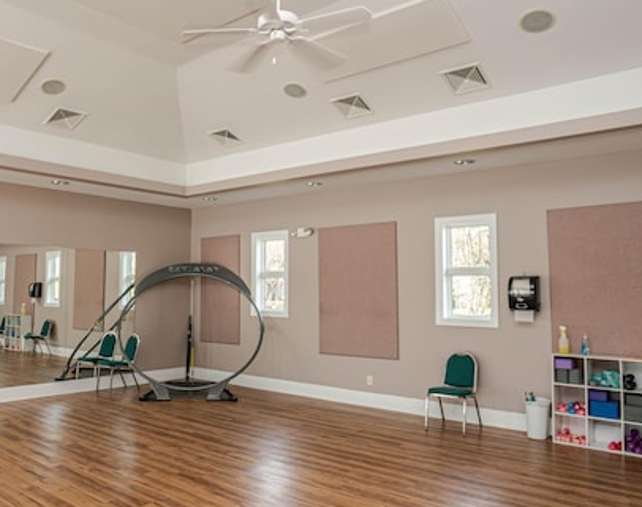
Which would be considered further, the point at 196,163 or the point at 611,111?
the point at 196,163

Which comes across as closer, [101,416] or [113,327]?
[101,416]

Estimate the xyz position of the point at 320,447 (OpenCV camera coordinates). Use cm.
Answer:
(-1, 195, 502)

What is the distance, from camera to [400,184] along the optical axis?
690 centimetres

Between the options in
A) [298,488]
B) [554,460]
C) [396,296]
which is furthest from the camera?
[396,296]

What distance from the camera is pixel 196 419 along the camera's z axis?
616 cm

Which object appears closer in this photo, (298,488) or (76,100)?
(298,488)

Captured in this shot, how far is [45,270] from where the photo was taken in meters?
7.45

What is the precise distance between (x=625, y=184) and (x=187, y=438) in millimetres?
5256

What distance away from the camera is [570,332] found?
18.0 feet

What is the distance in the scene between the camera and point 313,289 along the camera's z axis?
760cm

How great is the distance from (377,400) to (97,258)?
4.76 m

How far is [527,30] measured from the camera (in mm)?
4424

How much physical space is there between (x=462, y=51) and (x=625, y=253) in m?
2.62

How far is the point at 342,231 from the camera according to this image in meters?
7.37

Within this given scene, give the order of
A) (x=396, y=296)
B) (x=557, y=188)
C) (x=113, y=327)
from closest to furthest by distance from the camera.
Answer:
1. (x=557, y=188)
2. (x=396, y=296)
3. (x=113, y=327)

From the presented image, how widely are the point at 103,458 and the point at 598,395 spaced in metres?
4.87

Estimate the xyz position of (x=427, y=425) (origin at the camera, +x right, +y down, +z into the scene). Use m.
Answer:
(1.25, 2.02, 5.87)

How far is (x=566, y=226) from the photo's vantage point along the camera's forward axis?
5629mm

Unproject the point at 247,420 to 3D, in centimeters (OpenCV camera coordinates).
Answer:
(-88, 203, 608)

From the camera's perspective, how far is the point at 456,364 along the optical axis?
597cm

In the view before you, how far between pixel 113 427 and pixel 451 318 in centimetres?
420

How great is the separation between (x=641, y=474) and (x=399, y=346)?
3.01m
